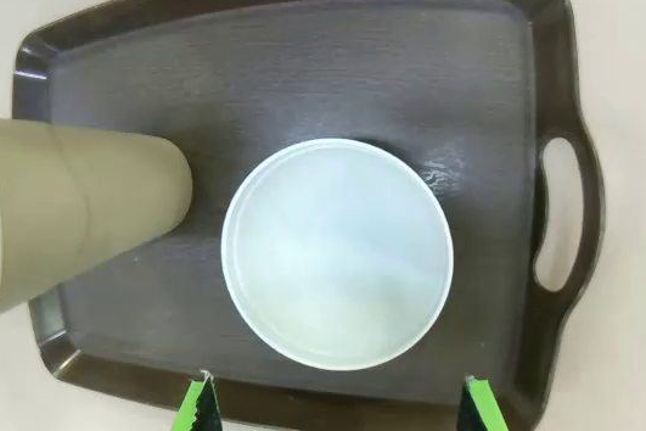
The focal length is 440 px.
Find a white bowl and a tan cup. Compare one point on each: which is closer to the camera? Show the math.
White bowl: at (337, 253), depth ≈ 25.9 cm
Tan cup: at (60, 219), depth ≈ 15.1 cm
Compare the depths: 15.1 < 25.9
Closer to the camera: tan cup
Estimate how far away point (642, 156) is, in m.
0.212
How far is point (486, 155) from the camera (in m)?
0.231
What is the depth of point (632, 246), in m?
0.227
